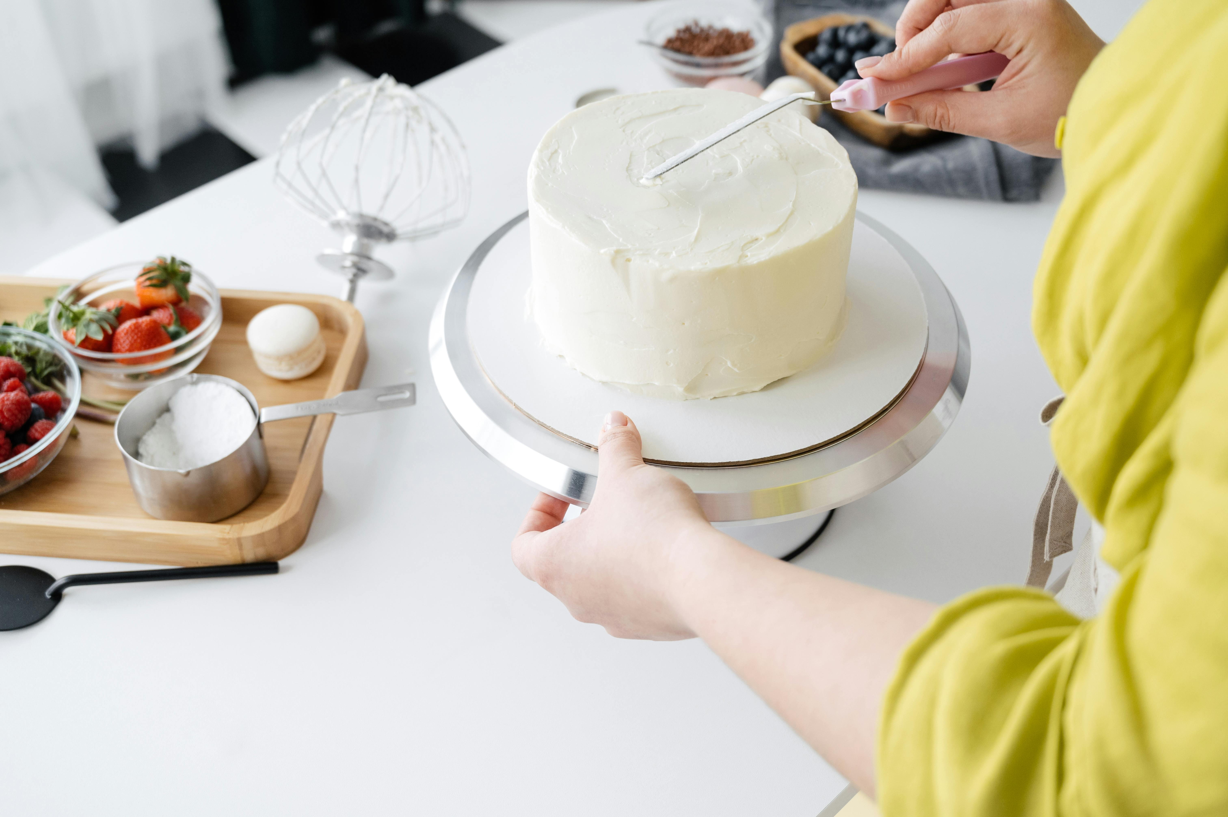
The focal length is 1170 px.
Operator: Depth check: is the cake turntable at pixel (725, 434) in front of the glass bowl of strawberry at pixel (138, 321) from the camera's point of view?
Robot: Yes
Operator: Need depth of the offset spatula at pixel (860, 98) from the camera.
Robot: 61cm
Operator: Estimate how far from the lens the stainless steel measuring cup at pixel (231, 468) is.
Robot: 66cm
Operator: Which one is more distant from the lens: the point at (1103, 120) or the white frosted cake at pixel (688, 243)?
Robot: The white frosted cake at pixel (688, 243)
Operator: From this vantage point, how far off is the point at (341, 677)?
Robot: 62cm
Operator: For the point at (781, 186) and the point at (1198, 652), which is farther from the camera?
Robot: The point at (781, 186)
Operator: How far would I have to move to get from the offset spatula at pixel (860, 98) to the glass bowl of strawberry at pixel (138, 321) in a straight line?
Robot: 46cm
